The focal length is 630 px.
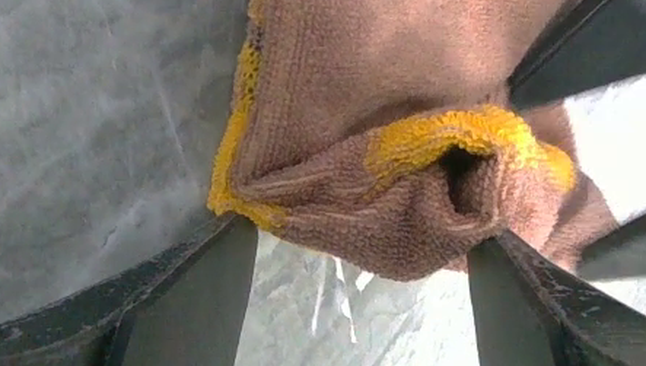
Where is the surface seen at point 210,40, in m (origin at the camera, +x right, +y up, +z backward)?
(-0.024, 0.031, -0.136)

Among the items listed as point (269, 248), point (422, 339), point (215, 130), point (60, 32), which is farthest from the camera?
point (422, 339)

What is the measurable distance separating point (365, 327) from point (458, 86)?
0.08m

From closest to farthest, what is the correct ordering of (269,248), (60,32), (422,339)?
(60,32), (269,248), (422,339)

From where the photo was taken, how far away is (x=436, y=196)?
5.19 inches

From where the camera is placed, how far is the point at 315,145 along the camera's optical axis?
5.77 inches

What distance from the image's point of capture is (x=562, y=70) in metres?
0.18

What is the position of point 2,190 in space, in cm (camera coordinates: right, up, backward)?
(-5.7, -0.1, -11.9)

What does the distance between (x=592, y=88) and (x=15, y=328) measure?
0.17 metres

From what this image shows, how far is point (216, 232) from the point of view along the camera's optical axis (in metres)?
0.13

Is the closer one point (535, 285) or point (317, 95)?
point (535, 285)

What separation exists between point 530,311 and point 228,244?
65 mm

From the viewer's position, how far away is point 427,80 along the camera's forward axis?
16.0 cm

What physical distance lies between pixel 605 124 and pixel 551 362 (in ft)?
0.75

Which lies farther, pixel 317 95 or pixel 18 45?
pixel 317 95

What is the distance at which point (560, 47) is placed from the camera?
17.4 cm

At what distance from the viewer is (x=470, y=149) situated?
13.0 centimetres

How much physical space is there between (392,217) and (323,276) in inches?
2.01

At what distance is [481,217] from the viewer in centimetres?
12.9

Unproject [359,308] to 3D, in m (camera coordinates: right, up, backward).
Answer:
(0.012, -0.038, -0.194)

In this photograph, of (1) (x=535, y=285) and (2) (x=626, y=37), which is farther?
(2) (x=626, y=37)

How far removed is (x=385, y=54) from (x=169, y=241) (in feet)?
0.22

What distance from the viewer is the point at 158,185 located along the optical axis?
0.14 metres
